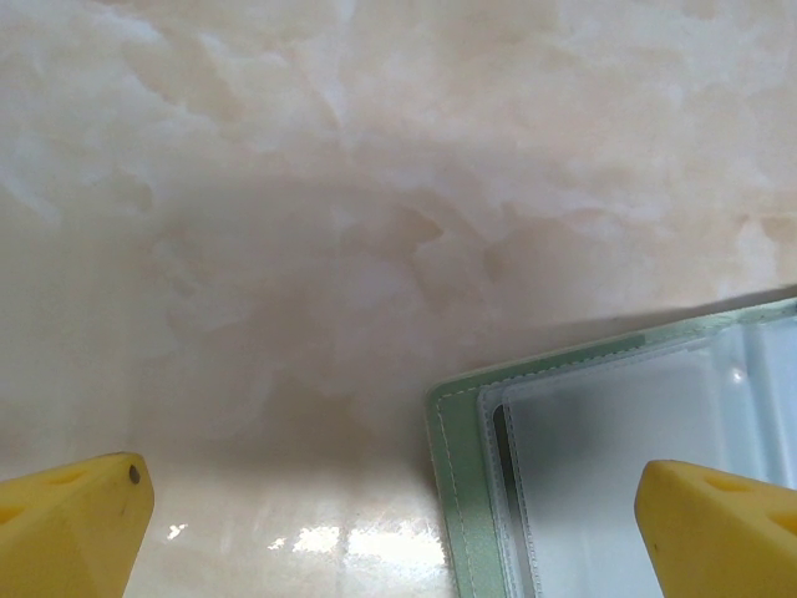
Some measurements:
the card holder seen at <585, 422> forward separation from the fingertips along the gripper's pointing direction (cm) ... 2.7
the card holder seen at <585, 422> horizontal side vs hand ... right
